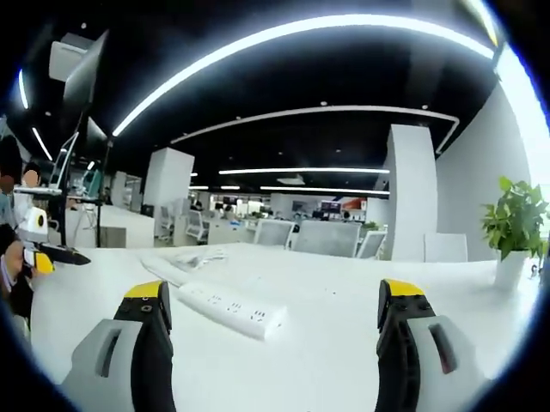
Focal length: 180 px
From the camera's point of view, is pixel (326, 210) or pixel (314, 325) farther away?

Pixel (326, 210).

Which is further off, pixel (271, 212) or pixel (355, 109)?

Pixel (271, 212).

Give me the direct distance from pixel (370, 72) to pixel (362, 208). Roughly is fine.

359cm.

